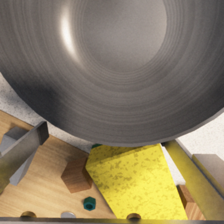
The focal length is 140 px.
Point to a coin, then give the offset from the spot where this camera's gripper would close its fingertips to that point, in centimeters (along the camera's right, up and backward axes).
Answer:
(68, 215), offset (-5.8, -13.9, -7.2)

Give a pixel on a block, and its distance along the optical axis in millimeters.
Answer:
(76, 176), 146 millimeters

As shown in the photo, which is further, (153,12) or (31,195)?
(31,195)

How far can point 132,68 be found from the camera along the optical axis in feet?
0.416

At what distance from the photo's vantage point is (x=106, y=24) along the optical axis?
0.378 feet

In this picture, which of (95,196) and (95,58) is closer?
(95,58)

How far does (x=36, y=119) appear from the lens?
0.155m

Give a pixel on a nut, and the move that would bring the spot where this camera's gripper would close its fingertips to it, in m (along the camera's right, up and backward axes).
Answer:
(90, 201), offset (-0.020, -0.106, -0.051)

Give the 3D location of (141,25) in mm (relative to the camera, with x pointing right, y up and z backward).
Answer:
(24, 73, -114)

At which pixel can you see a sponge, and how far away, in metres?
(135, 181), 0.132 metres

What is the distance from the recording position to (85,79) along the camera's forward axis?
0.125 metres

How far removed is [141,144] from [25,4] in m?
0.127

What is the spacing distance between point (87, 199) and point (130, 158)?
115mm

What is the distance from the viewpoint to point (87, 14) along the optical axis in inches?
4.47

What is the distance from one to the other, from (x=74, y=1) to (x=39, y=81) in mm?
70

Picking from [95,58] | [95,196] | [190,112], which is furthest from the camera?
[95,196]

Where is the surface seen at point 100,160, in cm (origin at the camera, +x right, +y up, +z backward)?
(-1.1, -4.5, -12.8)

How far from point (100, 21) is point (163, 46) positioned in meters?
0.058

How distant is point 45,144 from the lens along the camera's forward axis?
16.5 cm

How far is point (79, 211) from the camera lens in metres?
0.206

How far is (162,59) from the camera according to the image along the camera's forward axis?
0.122 meters

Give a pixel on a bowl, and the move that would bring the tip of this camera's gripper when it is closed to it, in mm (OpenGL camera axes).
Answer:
(116, 65), offset (14, 61, 8)
